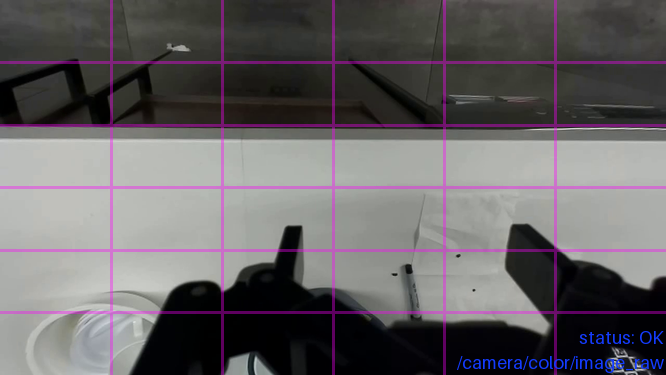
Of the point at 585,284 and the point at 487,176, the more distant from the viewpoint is the point at 487,176.
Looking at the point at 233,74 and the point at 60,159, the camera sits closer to the point at 60,159.
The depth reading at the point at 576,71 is one hundred thirty-nine centimetres.
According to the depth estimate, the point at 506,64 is one hundred thirty-four centimetres from the camera.
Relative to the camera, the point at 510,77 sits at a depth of one hundred thirty-seven centimetres.
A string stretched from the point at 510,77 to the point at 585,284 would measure one hundred forty-four centimetres.
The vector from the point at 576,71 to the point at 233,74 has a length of one hundred twenty-two centimetres.
